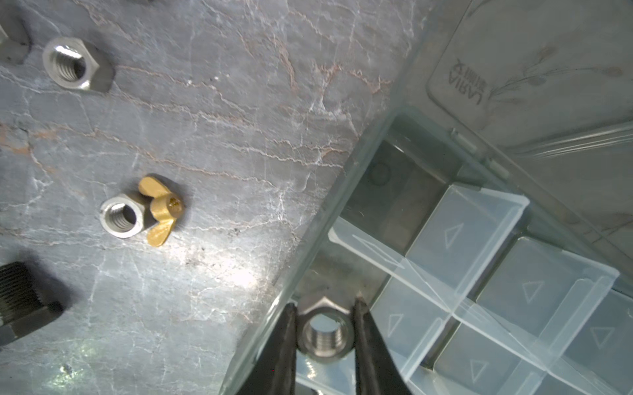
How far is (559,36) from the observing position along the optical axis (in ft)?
0.50

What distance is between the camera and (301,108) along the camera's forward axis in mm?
143

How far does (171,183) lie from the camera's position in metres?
0.14

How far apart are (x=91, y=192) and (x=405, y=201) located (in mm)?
203

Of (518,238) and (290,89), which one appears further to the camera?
(518,238)

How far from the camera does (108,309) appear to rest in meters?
0.15

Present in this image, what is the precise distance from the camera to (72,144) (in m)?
0.13

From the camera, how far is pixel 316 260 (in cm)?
15.8

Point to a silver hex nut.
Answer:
[324,333]

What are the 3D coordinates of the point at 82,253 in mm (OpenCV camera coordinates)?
(-153, 37, 143)

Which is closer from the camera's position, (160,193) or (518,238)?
(160,193)

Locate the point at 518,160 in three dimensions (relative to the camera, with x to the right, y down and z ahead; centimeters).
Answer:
(14.5, -2.2, 16.4)

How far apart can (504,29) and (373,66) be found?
92mm

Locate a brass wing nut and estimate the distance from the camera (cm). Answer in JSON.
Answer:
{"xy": [161, 208], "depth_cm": 13.1}

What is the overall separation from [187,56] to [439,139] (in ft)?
0.48

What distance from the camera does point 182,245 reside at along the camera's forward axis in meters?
0.15

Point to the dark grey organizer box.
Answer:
(343, 191)

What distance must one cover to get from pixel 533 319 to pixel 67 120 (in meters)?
0.30

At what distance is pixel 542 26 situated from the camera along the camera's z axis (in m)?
0.15
